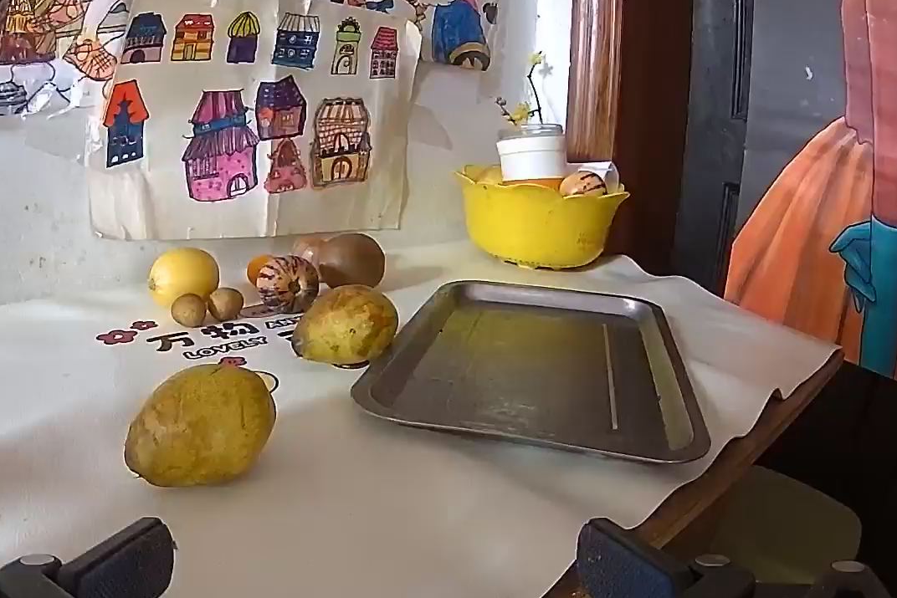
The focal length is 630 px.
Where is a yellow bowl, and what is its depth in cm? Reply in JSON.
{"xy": [523, 225], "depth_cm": 66.5}
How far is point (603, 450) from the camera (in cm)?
30.9
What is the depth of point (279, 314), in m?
0.52
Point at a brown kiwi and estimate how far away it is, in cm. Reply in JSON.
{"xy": [351, 258], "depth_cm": 56.1}
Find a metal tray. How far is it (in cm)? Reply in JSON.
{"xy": [560, 368], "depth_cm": 43.8}
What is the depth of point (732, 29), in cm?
73.0
